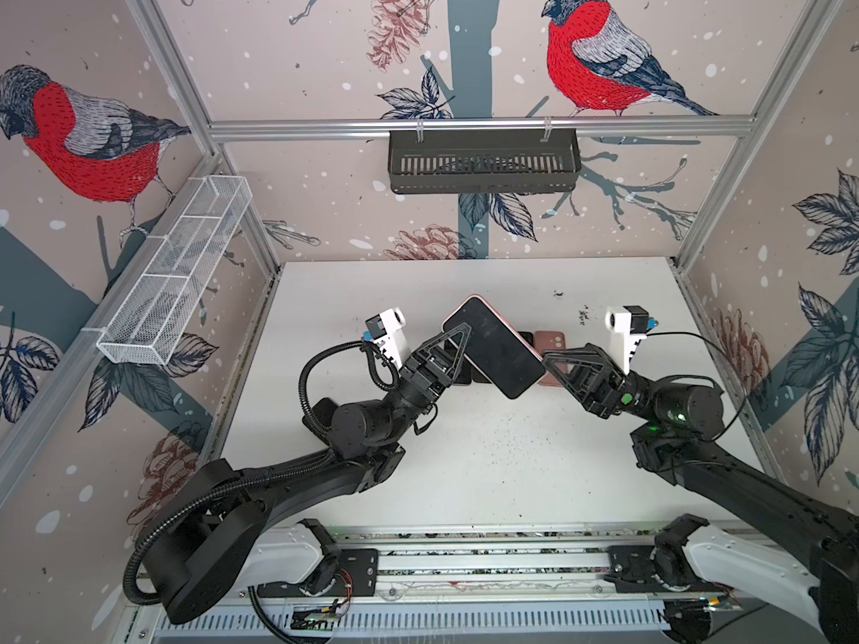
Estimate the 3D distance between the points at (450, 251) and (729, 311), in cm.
74.7
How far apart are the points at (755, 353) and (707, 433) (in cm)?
58.8
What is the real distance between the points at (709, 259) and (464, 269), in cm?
68.4
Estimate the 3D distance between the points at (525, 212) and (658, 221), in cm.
37.3
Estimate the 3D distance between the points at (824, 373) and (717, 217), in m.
0.50
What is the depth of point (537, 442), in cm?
90.1
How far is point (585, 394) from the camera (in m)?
0.58
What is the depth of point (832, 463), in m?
0.77
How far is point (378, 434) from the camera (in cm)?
56.1
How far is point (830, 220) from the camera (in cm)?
76.3
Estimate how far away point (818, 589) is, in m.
0.43
